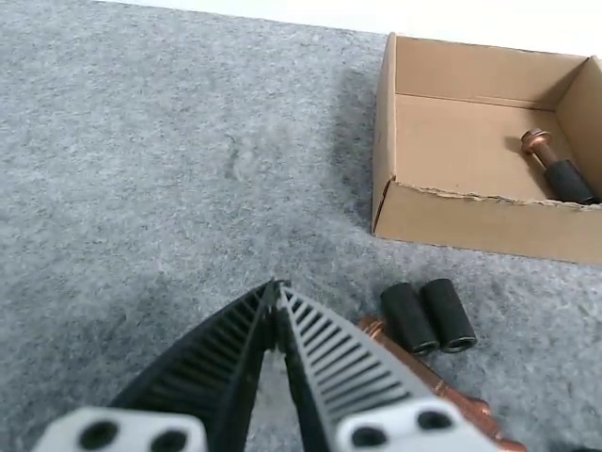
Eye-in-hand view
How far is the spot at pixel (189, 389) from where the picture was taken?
8.5cm

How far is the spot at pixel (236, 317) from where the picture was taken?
11.2cm

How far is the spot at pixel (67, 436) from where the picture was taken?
6.7cm

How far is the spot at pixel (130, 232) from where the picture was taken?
25.2cm

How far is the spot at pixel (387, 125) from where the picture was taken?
25.2cm

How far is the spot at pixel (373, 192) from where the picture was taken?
26.6cm

